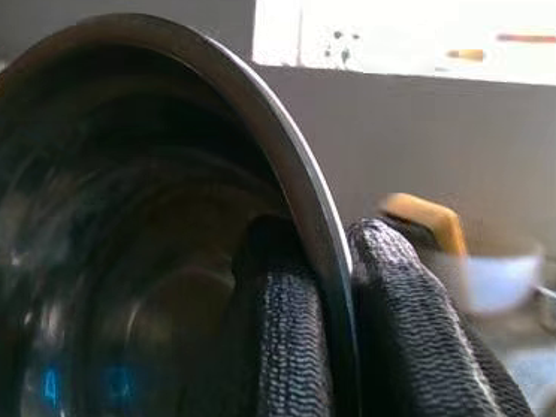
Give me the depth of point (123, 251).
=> about 166 mm
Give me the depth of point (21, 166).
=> about 159 mm
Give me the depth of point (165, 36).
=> about 105 mm
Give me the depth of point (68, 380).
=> about 168 mm
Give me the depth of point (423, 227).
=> about 478 mm
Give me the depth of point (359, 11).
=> about 829 mm
